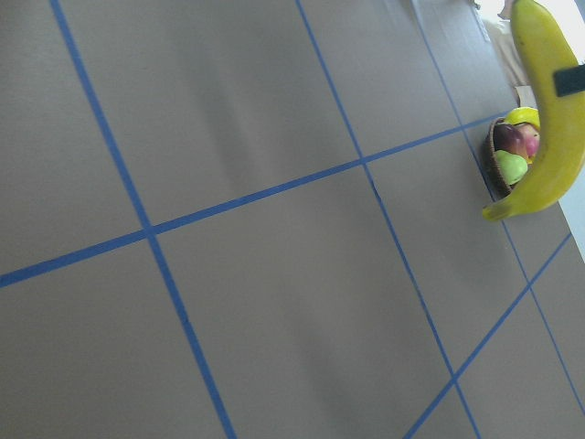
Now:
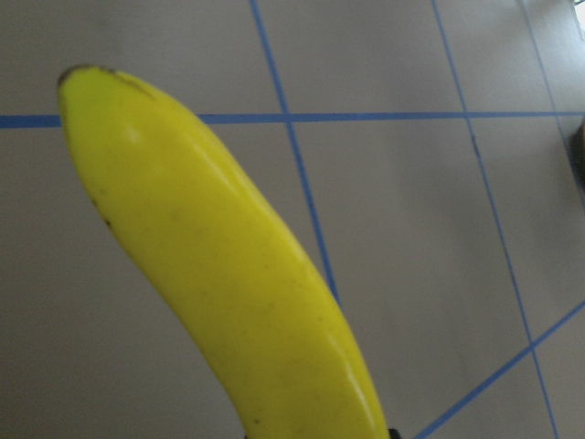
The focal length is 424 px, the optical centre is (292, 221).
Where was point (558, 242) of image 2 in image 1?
[475, 262]
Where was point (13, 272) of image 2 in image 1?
out of view
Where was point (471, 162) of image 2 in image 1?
[372, 210]
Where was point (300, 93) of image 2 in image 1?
[162, 199]
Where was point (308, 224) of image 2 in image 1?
[187, 341]
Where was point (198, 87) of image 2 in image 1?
[32, 232]
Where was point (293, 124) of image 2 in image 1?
[158, 237]
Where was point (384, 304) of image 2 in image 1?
[285, 396]
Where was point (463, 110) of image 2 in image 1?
[359, 156]
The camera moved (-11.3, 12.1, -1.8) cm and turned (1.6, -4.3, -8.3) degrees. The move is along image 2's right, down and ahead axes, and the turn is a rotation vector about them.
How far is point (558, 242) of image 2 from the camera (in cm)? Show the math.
Match in image 1: (475, 262)
Lens distortion: small
Without the rotation = (475, 262) rotated by (-1.6, 4.3, 8.3) degrees = (506, 305)
Disparity in y = 305 - 242 = 63 px
Pixels from centre = 305 - 221 = 84 px
Depth = (focal length × move down - pixels from centre × move ahead) / disparity = (424 × 12.1 - 84 × (-1.8)) / 63 = (5130.4 - (-151.2)) / 63 = 5281.6 / 63 = 83.8 cm
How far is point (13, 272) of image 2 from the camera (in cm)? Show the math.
Match in image 1: out of view, so can't triangulate
Depth by eye ≈ 30.1 cm
